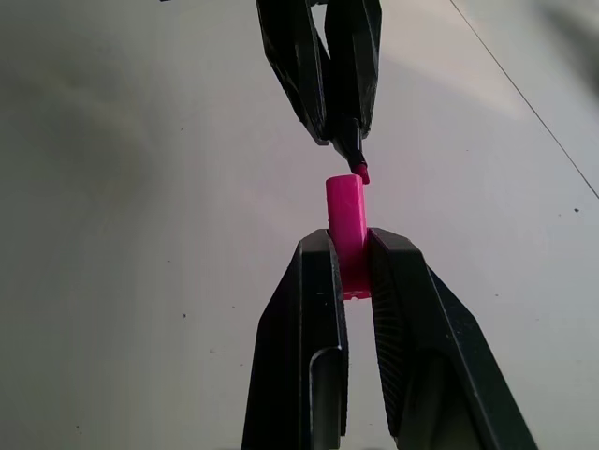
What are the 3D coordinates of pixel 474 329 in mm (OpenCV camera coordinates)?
(31, 18, 64)

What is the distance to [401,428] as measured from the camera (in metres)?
0.068

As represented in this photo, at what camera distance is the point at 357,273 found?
95 millimetres

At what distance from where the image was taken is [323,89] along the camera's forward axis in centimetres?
12.3

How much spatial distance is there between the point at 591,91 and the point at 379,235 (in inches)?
13.73

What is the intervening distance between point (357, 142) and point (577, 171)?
0.236 metres

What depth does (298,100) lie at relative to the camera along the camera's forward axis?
0.121m

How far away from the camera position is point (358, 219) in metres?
0.098

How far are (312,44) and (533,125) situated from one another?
0.253m

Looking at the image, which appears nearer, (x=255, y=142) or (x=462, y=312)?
(x=462, y=312)

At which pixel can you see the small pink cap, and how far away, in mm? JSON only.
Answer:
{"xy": [347, 223], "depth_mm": 99}

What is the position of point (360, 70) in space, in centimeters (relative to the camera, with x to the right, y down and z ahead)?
(2.1, -4.8, 11.5)

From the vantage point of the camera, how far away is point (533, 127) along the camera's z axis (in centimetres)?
28.7

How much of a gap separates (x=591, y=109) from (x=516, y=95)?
0.064 metres

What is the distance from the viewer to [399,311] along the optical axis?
0.066 metres

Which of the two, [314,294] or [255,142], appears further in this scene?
[255,142]

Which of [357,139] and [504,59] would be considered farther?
[504,59]

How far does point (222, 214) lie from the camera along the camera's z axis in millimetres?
206
